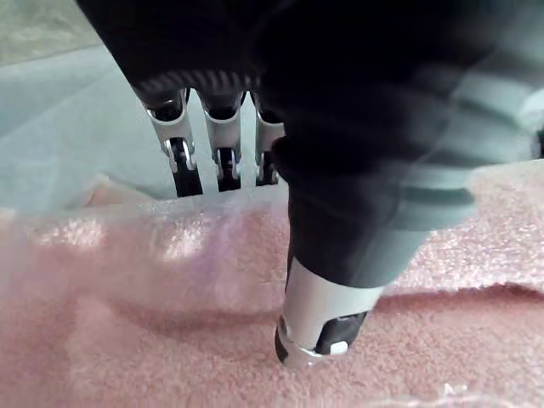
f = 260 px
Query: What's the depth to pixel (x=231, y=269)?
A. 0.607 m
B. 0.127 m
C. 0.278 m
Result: B
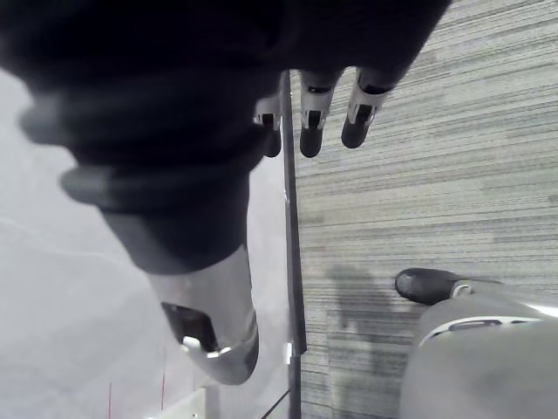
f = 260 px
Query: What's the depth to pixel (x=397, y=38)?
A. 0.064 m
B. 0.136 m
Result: A
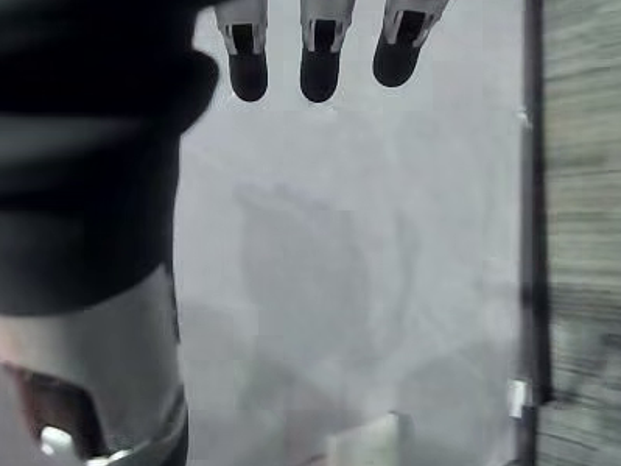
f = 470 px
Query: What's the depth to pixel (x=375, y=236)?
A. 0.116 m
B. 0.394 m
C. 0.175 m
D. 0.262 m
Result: B
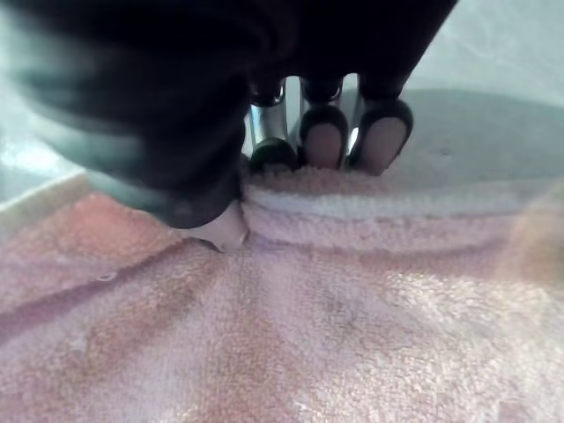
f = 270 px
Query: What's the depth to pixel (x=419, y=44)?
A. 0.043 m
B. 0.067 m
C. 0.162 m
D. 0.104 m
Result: B
